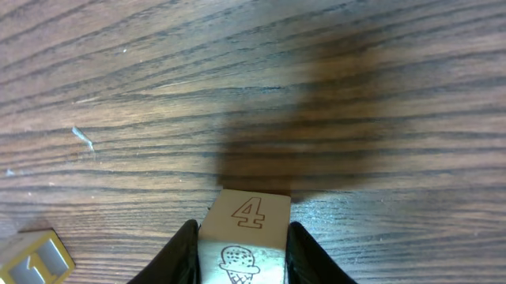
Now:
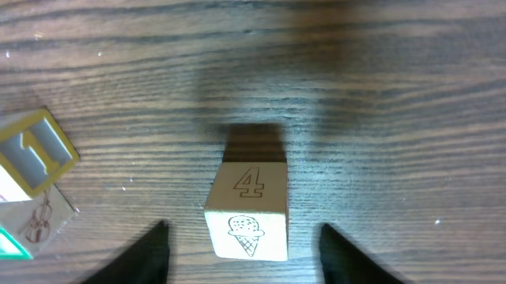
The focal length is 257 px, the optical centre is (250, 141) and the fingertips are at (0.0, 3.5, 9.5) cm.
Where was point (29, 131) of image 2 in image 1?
[36, 253]
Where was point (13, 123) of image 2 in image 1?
[24, 249]
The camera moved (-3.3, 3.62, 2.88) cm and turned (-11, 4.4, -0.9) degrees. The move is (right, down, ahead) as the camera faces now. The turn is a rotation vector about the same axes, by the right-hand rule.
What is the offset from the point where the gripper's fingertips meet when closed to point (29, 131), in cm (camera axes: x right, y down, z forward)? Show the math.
Match in image 1: (36, 253)
Lens distortion: small
With the camera's turn undone = (36, 253) rotated by (11, -4.4, 0.9) degrees = (14, 200)
Disparity in y = 200 − 131 = 69 px
Pixels from centre = 200 − 141 = 59 px
Depth = (focal length × move down − pixels from centre × move ahead) / disparity = (257 × 3.62 − 59 × 2.88) / 69 = (930.34 − 169.92) / 69 = 760.42 / 69 = 11.0 cm
Right of the camera = (x − centre x) × depth / focal length = (29 − 250) × 11.0 / 257 = -9.5 cm
Down from the camera = (y − centre y) × depth / focal length = (131 − 141) × 11.0 / 257 = -0.4 cm
From the fingertips = (right, down, depth) − fingertips = (-9.5, -0.4, 11.0) − (0.0, 3.5, 9.5) = (-9.5, -3.9, 1.5) cm
Between the fingers? no
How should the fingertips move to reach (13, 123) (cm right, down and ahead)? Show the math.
Match in image 1: (24, 249)
Lens distortion: small
With the camera's turn undone = (24, 249) rotated by (11, -4.4, 0.9) degrees = (1, 197)
Disparity in y = 197 − 123 = 74 px
Pixels from centre = 197 − 141 = 56 px
Depth = (focal length × move down − pixels from centre × move ahead) / disparity = (257 × 3.62 − 56 × 2.88) / 74 = (930.34 − 161.28) / 74 = 769.06 / 74 = 10.4 cm
Right of the camera = (x − centre x) × depth / focal length = (13 − 250) × 10.4 / 257 = -9.6 cm
Down from the camera = (y − centre y) × depth / focal length = (123 − 141) × 10.4 / 257 = -0.7 cm
From the fingertips = (right, down, depth) − fingertips = (-9.6, -0.7, 10.4) − (0.0, 3.5, 9.5) = (-9.6, -4.2, 0.9) cm
Between the fingers? no
